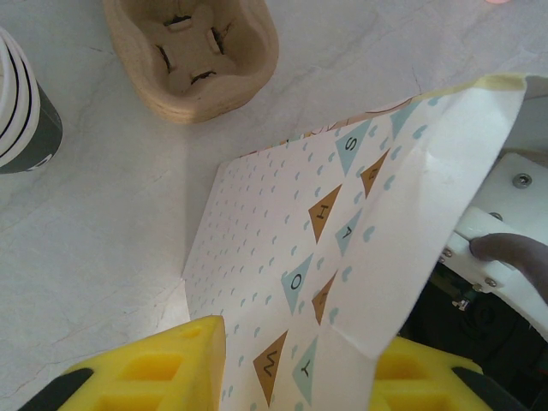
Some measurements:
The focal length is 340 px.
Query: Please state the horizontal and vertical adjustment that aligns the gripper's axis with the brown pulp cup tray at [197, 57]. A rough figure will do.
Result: left 6 cm, up 6 cm
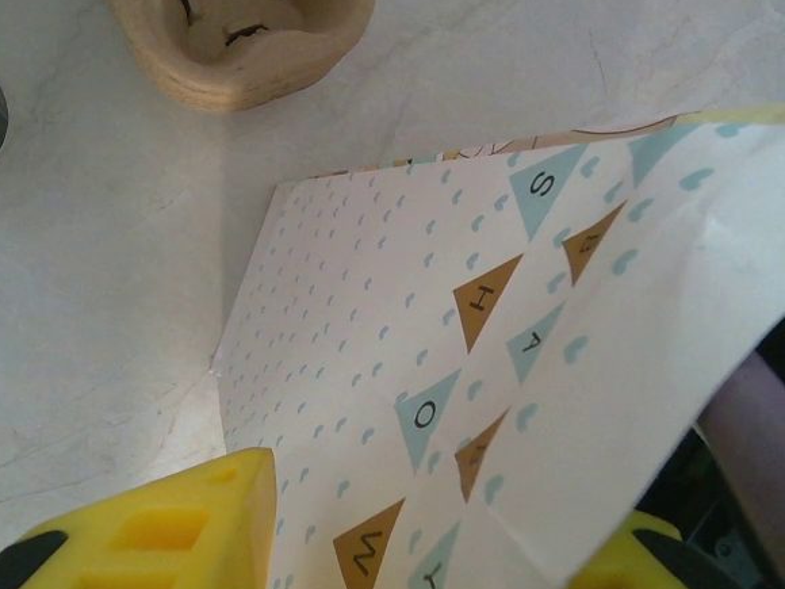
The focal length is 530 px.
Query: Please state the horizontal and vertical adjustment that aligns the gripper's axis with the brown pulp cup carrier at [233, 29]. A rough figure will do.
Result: left 5 cm, up 7 cm
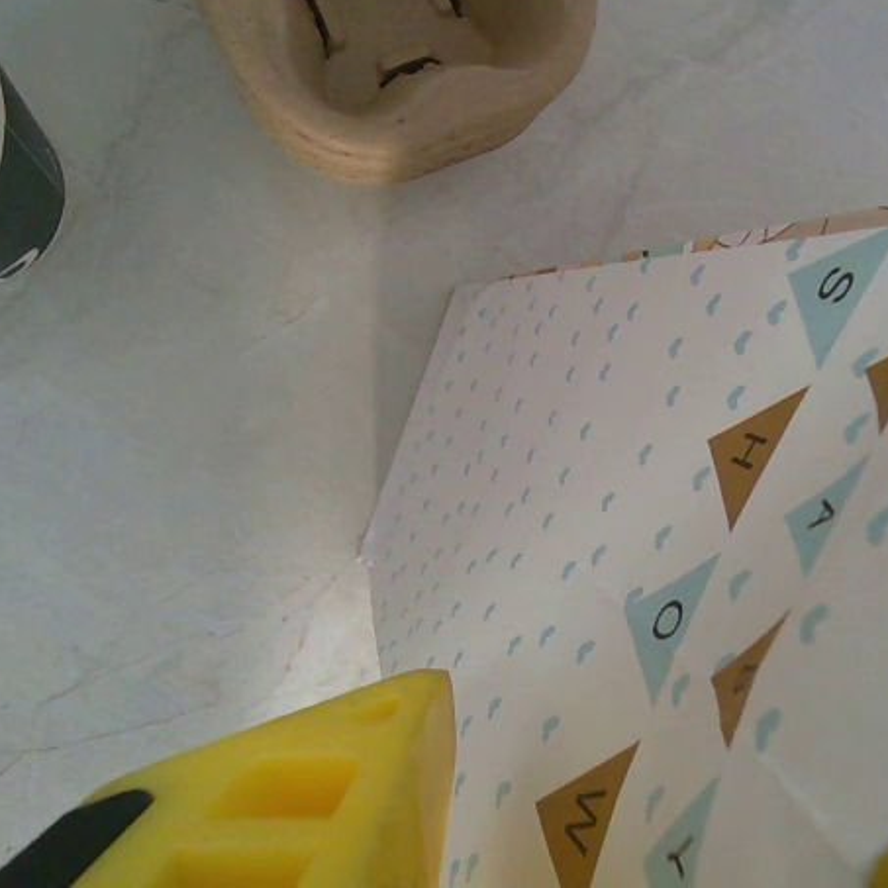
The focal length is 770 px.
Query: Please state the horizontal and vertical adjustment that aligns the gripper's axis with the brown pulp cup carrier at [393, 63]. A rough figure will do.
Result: left 5 cm, up 7 cm
